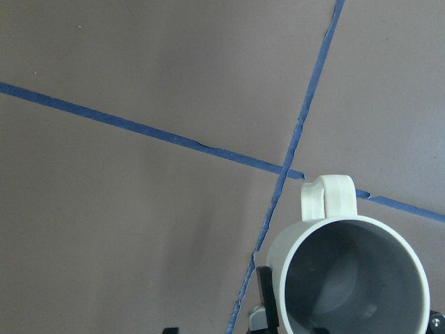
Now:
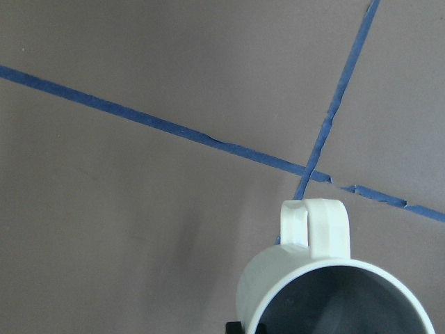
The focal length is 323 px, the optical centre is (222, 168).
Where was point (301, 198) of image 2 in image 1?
[279, 193]
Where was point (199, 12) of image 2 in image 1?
[186, 38]
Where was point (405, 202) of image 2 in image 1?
[368, 194]
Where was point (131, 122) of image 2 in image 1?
[130, 133]
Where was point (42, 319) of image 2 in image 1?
[51, 316]
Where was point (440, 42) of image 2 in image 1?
[387, 58]
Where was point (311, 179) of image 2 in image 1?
[287, 176]
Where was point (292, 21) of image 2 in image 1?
[264, 44]
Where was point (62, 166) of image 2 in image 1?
[70, 173]
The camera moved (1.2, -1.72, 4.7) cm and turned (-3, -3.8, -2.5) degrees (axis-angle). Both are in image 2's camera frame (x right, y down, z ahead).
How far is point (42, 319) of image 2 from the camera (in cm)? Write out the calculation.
Same point in image 1: (51, 316)
Lens distortion: small
Without the rotation = (51, 316) rotated by (3, 3.8, 2.5) degrees = (75, 285)
Shift in y = 285 - 319 = -34 px
Pixels from centre = 285 - 168 = 117 px
Depth = (focal length × move down - pixels from centre × move ahead) / shift = (323 × (-1.72) - 117 × 4.7) / (-34) = (-555.56 - 549.9) / (-34) = -1105.46 / (-34) = 32.5 cm
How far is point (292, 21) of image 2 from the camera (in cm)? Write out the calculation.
Same point in image 1: (264, 44)
Lens distortion: small
Without the rotation = (264, 44) rotated by (3, 3.8, 2.5) degrees = (293, 25)
Shift in y = 25 - 21 = 4 px, too small to triangulate
Depth ≈ 29.7 cm
